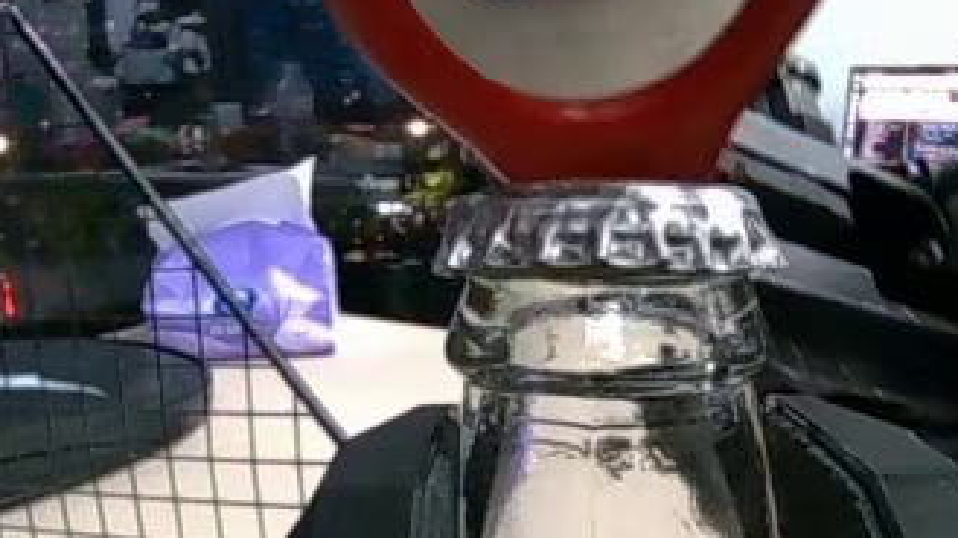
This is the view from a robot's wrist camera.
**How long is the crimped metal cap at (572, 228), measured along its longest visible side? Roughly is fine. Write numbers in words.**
Twenty-four millimetres.

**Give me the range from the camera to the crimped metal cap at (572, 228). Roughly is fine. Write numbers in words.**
Eighty millimetres.

